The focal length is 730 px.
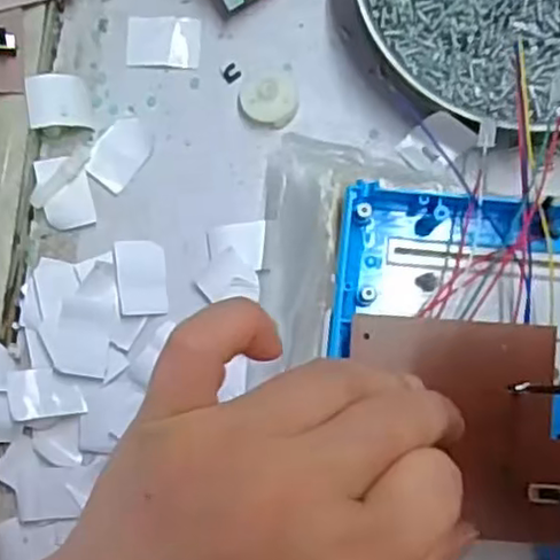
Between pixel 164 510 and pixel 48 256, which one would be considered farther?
pixel 48 256

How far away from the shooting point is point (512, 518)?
0.794ft

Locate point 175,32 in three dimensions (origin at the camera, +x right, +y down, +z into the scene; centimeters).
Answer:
(-4.4, -10.0, 30.9)

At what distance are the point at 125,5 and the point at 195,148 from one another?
66mm

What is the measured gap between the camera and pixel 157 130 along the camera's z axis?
0.30m

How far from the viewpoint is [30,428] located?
281 millimetres

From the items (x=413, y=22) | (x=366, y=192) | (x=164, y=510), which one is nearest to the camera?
(x=164, y=510)

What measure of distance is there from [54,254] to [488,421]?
17.8cm

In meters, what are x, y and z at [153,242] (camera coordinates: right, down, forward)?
(-0.052, -0.015, 0.296)

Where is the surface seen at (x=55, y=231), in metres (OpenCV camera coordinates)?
(-0.092, -0.020, 0.296)

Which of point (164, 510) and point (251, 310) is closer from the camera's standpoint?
point (164, 510)

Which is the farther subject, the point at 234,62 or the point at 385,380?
the point at 234,62

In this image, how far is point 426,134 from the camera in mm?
306

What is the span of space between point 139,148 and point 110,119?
0.02 meters

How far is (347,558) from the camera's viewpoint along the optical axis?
175 mm

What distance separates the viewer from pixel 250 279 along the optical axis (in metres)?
0.29

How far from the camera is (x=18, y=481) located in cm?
27.5

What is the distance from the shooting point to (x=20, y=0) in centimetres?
29.3

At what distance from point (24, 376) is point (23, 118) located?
0.337ft

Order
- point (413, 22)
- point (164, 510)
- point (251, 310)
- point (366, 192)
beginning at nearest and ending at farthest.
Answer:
1. point (164, 510)
2. point (251, 310)
3. point (366, 192)
4. point (413, 22)

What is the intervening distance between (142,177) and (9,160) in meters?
0.05

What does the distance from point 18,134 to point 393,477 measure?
7.82 inches

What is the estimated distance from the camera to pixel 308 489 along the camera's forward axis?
6.97 inches
